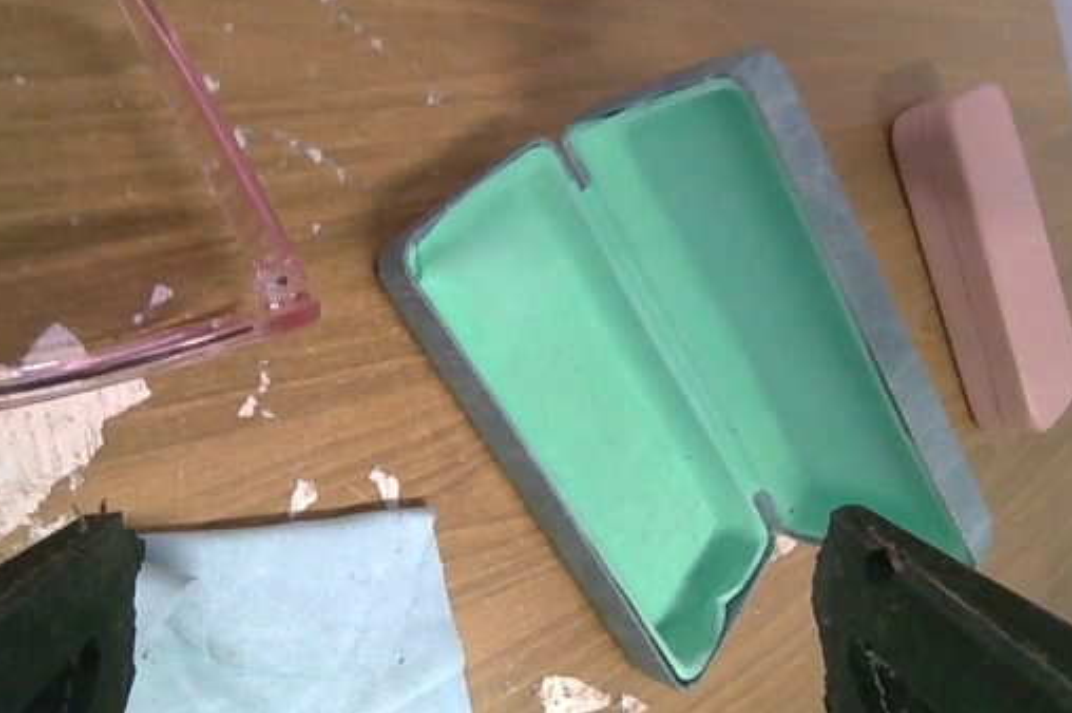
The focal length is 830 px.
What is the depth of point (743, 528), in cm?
28.1
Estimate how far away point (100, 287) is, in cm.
18.0
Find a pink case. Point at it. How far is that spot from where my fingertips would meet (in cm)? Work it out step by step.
Where the fingertips would meet: at (476, 565), depth ≈ 9.5 cm
Pink case: at (959, 144), depth ≈ 36.5 cm
Ahead = object depth - fingertip depth = 36.5 - 9.5 = 27.0 cm
Right of the fingertips ≈ 21.7 cm
Down from the fingertips ≈ -8.9 cm
Straight-line distance = √(ahead² + right² + down²) = √(27.0² + 21.7² + (-8.9)²) = 35.8 cm
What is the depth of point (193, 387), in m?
0.19
